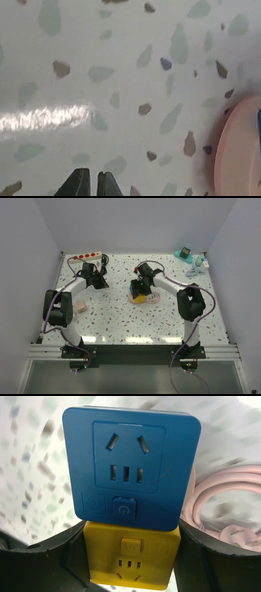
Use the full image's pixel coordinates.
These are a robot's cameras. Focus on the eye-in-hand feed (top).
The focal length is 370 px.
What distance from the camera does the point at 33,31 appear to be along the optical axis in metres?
0.186

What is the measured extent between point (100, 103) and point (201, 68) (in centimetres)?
8.2

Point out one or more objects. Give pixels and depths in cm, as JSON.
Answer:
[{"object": "pink disc", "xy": [237, 170], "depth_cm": 26.4}]

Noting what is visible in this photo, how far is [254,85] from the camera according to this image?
302mm

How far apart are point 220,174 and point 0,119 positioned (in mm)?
166

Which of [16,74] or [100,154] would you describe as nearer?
[16,74]

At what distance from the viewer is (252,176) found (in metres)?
0.259

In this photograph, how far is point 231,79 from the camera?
283 mm

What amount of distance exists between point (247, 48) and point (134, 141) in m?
0.115

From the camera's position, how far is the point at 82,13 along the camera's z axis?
7.85 inches

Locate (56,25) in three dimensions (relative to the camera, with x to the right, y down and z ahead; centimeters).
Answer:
(-3.8, -3.7, 19.2)

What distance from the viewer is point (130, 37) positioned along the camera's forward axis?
221mm

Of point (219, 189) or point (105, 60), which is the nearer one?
point (105, 60)

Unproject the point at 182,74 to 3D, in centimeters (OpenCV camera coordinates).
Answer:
(3.4, -1.6, 25.2)

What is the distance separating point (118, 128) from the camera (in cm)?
23.2

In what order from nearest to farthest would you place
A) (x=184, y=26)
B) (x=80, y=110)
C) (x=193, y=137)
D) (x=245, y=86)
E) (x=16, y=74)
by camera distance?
1. (x=16, y=74)
2. (x=80, y=110)
3. (x=184, y=26)
4. (x=193, y=137)
5. (x=245, y=86)

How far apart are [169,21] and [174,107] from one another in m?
0.058

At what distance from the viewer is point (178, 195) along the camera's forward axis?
0.919 feet
